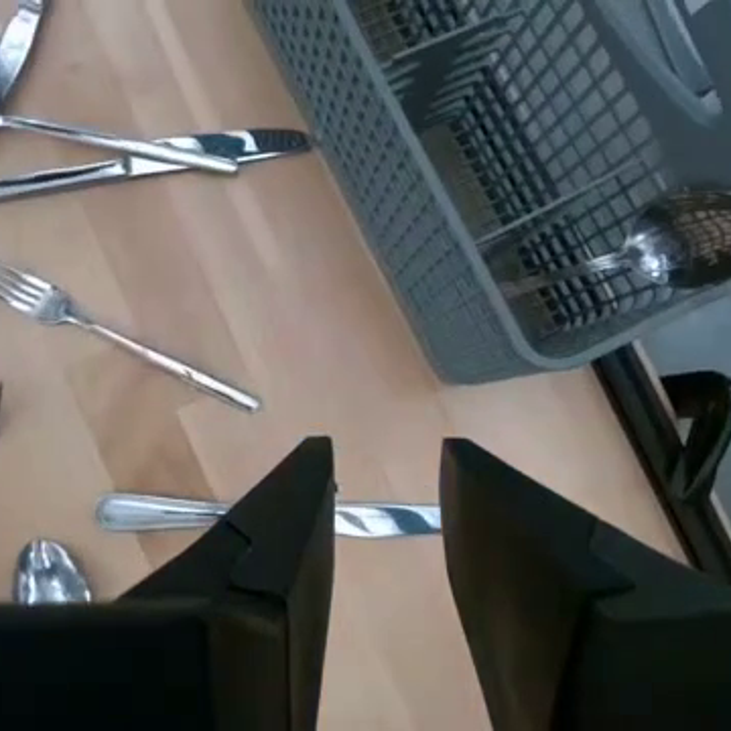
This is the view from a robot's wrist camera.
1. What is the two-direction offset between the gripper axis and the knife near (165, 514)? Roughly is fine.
100 mm left and 153 mm down
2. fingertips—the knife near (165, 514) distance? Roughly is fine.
283 mm
